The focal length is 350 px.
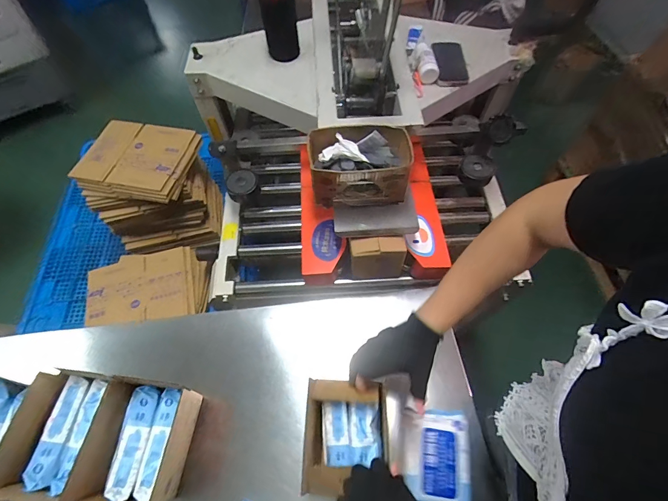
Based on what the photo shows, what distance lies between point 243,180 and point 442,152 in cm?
60.5

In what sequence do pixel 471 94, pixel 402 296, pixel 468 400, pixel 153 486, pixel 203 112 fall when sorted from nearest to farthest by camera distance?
pixel 153 486 → pixel 468 400 → pixel 402 296 → pixel 471 94 → pixel 203 112

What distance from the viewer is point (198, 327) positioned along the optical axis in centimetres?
72.8

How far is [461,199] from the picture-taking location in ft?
3.183

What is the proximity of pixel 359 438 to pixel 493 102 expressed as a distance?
37.62 inches

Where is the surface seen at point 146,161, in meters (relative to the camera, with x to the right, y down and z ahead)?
(-0.524, -0.250, 0.975)

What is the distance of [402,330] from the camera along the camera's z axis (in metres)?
0.551

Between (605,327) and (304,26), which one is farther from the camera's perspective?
(304,26)

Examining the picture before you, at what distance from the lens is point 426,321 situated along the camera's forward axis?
0.520m

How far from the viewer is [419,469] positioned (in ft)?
1.871

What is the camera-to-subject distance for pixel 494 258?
0.465 metres

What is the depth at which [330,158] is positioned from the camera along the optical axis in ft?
2.273

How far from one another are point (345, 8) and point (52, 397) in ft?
4.247

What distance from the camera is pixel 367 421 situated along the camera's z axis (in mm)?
535

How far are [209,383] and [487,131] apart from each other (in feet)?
2.669

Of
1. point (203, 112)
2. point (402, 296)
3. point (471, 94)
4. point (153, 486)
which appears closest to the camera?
point (153, 486)

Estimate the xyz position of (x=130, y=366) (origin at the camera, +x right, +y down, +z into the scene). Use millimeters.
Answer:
(-409, 234, 699)

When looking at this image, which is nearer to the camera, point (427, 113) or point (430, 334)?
point (430, 334)

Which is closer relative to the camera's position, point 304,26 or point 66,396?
point 66,396

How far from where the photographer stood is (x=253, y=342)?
0.712m

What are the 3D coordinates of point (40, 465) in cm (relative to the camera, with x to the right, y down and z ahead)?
(-42.8, 31.4, 50.8)

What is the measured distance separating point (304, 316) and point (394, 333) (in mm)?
271

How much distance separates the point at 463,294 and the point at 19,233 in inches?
109.46
